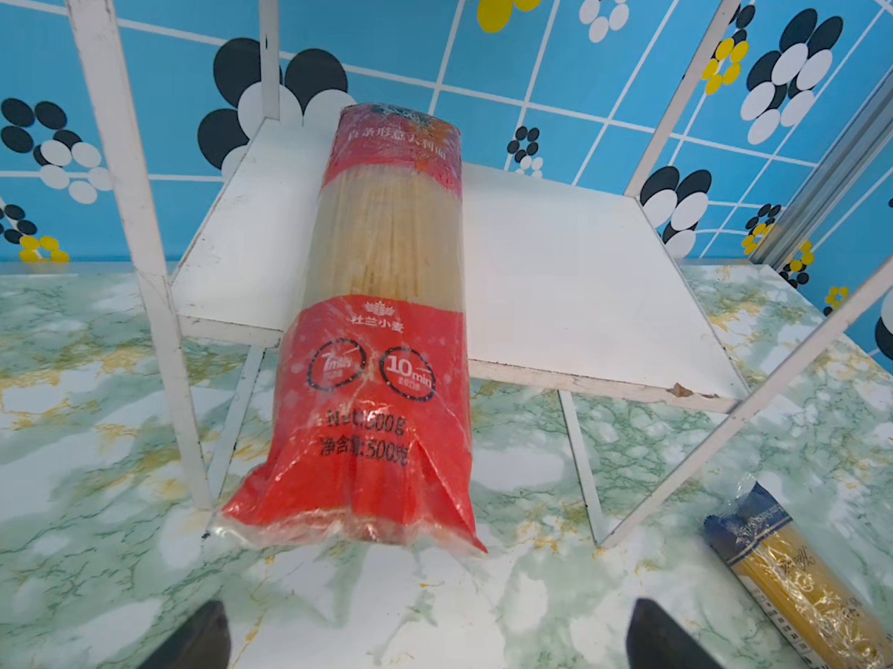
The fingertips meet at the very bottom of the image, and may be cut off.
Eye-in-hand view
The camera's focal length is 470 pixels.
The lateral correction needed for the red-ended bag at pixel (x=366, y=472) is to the left.
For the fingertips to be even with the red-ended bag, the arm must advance 0.050 m.
